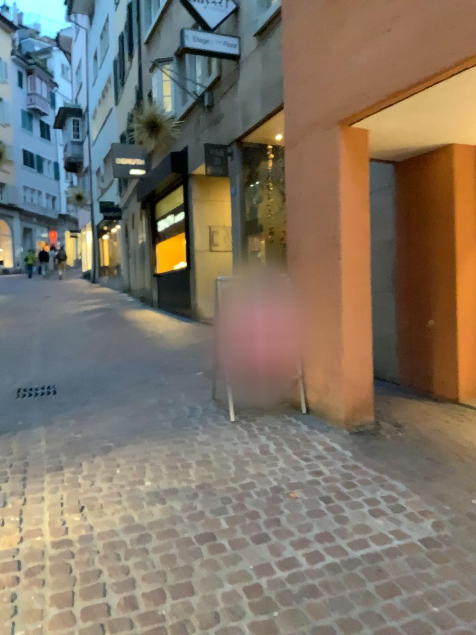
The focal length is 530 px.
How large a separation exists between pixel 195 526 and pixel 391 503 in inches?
39.7

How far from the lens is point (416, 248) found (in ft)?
15.6

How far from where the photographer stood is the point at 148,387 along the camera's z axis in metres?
4.99

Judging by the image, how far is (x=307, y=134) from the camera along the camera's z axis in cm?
410

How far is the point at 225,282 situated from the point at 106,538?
2376 mm

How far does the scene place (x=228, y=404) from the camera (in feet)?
13.8

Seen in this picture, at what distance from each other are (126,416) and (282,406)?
128 cm

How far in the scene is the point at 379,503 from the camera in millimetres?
2729

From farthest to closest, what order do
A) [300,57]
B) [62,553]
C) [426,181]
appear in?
[426,181] → [300,57] → [62,553]

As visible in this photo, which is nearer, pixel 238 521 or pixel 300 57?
pixel 238 521

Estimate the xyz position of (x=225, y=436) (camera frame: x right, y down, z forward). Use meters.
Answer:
(-0.08, 0.89, 3.76)

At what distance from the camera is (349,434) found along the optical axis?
3.76m

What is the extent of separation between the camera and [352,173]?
389cm

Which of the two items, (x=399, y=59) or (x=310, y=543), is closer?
(x=310, y=543)

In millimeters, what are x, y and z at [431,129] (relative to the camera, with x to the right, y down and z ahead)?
(1428, -1333, 3900)

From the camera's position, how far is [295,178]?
4.29 m

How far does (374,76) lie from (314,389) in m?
2.25

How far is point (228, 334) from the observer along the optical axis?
14.2ft

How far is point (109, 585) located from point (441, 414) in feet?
9.58

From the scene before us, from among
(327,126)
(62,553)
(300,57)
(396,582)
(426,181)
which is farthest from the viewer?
(426,181)

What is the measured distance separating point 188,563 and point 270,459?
3.87ft

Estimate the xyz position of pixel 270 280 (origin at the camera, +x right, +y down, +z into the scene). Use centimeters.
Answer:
(28, -25, 443)

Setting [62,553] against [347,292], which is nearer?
[62,553]
